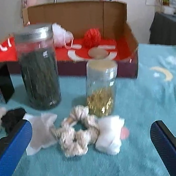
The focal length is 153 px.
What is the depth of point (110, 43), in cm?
49.1
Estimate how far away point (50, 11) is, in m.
0.493
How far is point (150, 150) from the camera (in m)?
0.165
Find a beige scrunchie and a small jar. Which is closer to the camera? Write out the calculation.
Beige scrunchie: pixel (78, 132), depth ≈ 16.7 cm
Small jar: pixel (101, 89), depth ≈ 19.9 cm
Depths: 16.7 < 19.9
Closer to the camera: beige scrunchie
